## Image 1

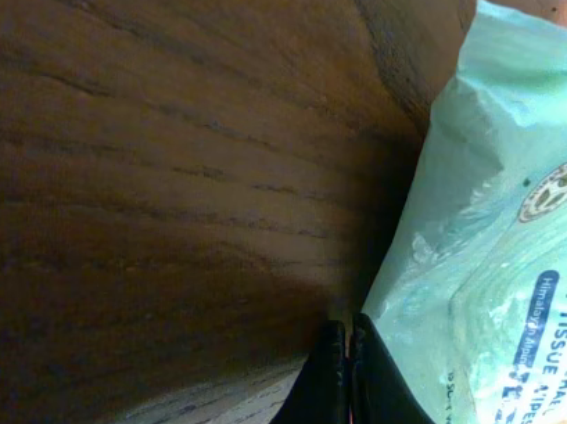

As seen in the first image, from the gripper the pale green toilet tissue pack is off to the right.
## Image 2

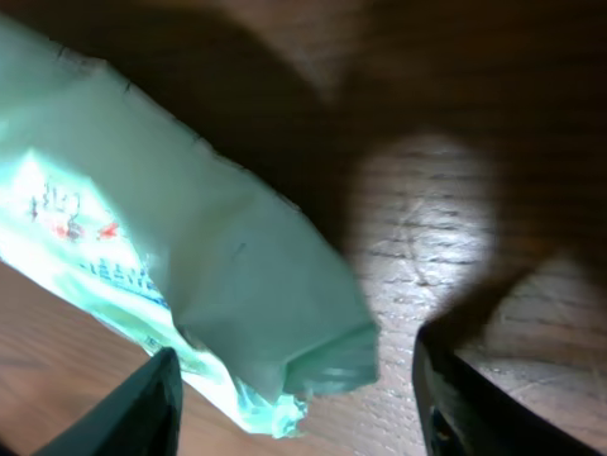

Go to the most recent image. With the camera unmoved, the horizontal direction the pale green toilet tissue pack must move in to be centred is right.
